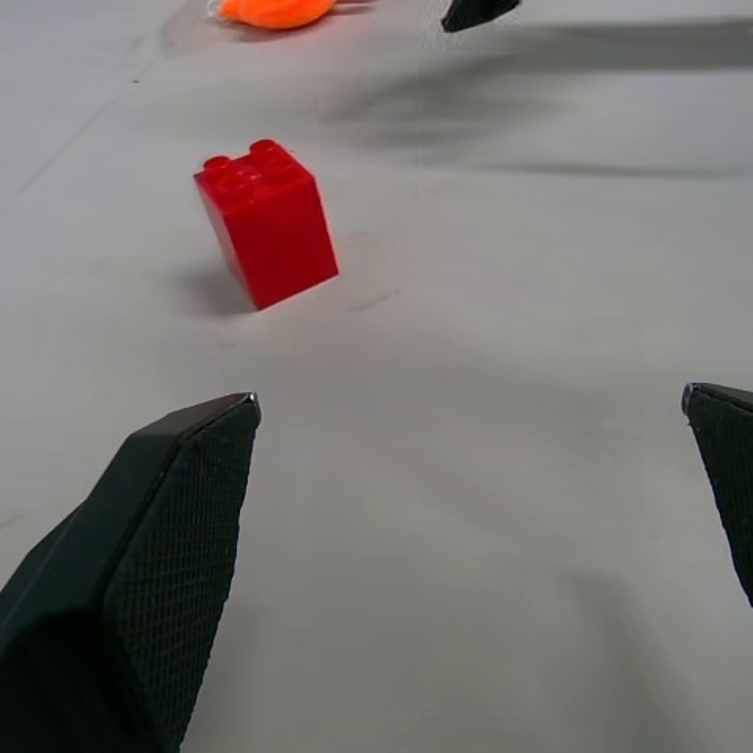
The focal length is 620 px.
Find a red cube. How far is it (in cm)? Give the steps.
Location: (259, 195)
Edge pixels: (245, 156), (298, 290)
Size in pixels = sqrt((298 - 245)^2 + (290 - 156)^2) = 144 px
Real size ≈ 4.6 cm
Depth = focal length * real size / size in pixels = 620 * 4.6 / 144 = 19.8 cm
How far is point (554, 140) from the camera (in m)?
0.262
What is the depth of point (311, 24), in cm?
41.3
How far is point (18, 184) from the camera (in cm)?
29.5
